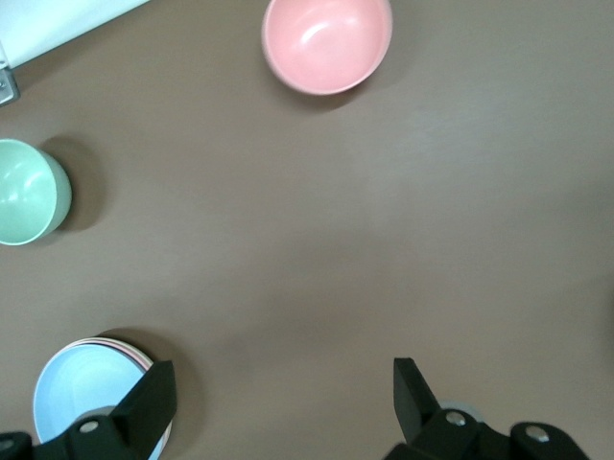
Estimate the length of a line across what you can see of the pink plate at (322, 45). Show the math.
Real size: about 13.3 cm
Edge pixels: (263, 47), (388, 47)
Size in the image = 388 - 263 = 125 px
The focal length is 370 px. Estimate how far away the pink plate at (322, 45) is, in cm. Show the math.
Distance = focal length * real size / size in the image = 370 * 13.3 / 125 = 39.4 cm
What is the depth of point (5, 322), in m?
0.541
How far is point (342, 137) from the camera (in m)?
0.452
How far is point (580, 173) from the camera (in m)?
0.413
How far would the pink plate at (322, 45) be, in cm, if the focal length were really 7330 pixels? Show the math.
Distance = focal length * real size / size in the image = 7330 * 13.3 / 125 = 779.9 cm
